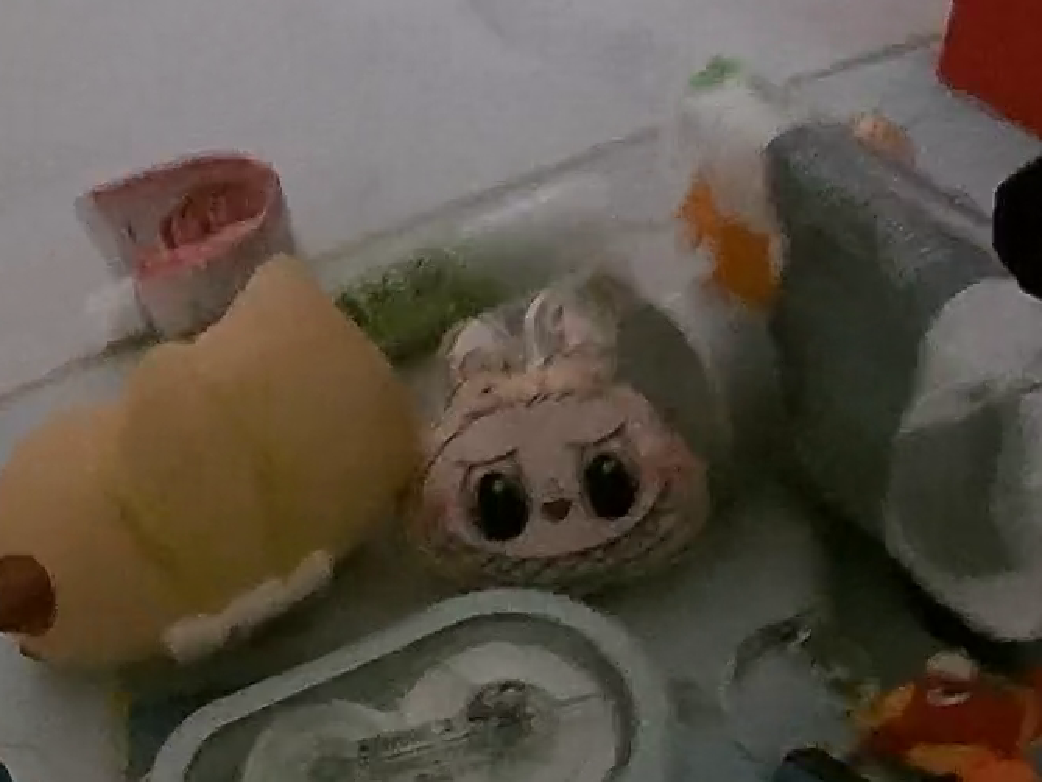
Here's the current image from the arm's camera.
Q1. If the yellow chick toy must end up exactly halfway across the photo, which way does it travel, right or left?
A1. right

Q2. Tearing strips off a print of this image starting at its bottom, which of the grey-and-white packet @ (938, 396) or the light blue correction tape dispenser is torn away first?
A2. the light blue correction tape dispenser

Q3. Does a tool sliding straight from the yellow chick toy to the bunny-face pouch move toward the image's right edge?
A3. yes

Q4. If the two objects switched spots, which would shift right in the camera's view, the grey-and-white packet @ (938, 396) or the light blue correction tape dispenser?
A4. the light blue correction tape dispenser

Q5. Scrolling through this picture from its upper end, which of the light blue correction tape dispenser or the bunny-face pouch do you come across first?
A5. the bunny-face pouch

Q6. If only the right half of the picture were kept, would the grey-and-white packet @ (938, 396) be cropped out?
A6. no

